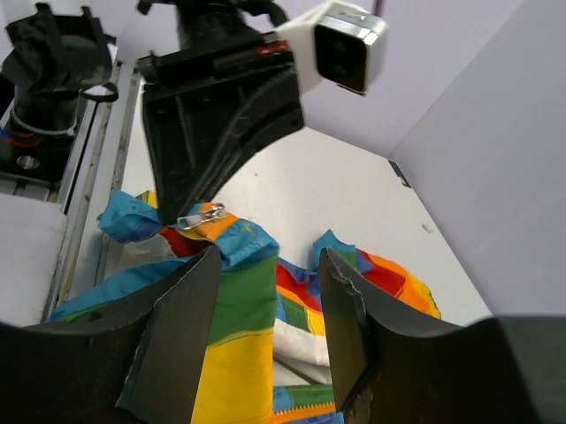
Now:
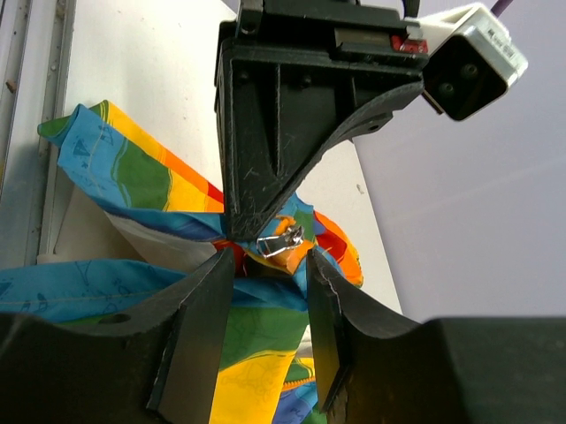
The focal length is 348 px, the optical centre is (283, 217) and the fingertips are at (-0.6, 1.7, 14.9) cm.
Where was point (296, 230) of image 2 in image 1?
[219, 208]
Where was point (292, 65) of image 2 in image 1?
[187, 92]
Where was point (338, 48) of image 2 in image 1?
[217, 69]
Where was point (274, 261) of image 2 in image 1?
[198, 233]
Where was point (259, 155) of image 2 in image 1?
[178, 160]
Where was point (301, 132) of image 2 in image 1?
[210, 137]
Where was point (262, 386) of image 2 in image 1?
[246, 368]
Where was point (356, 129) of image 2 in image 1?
[273, 125]
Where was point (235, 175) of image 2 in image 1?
[160, 177]
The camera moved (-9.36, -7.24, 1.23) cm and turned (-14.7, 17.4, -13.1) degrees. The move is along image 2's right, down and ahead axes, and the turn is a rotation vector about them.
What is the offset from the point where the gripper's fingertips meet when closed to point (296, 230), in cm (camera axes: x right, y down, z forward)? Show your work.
Same point in image 1: (219, 208)
Lens distortion: small
Without the rotation = (219, 208) rotated by (14.7, -17.4, 13.1) degrees = (109, 79)
Shift in x = 109 - 296 = -187 px
Pixels from centre = 109 - 283 = -174 px
Depth = (focal length * move right - pixels from centre * move ahead) / shift = (348 * (-9.36) - (-174) * 1.23) / (-187) = (-3257.28 - (-214.02)) / (-187) = -3043.26 / (-187) = 16.3 cm
Right of the camera = (x - centre x) * depth / focal length = (296 - 283) * 16.3 / 348 = 0.6 cm
Down from the camera = (y - centre y) * depth / focal length = (230 - 217) * 16.3 / 348 = 0.6 cm
Offset = (right, down, depth) - fingertips = (0.6, 0.6, 16.3) - (-0.6, 1.7, 14.9) = (1.2, -1.1, 1.4) cm
If I closed now, would that point be between the fingertips? no
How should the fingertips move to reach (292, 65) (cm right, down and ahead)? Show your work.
Same point in image 1: (187, 92)
Lens distortion: small
Without the rotation = (187, 92) rotated by (14.7, -17.4, 13.1) degrees = (86, -91)
Shift in x = 86 - 292 = -206 px
Pixels from centre = 86 - 283 = -197 px
Depth = (focal length * move right - pixels from centre * move ahead) / shift = (348 * (-9.36) - (-197) * 1.23) / (-206) = (-3257.28 - (-242.31)) / (-206) = -3014.97 / (-206) = 14.6 cm
Right of the camera = (x - centre x) * depth / focal length = (292 - 283) * 14.6 / 348 = 0.4 cm
Down from the camera = (y - centre y) * depth / focal length = (65 - 217) * 14.6 / 348 = -6.4 cm
Offset = (right, down, depth) - fingertips = (0.4, -6.4, 14.6) - (-0.6, 1.7, 14.9) = (1.0, -8.1, -0.3) cm
If I closed now, would that point be between the fingertips? no
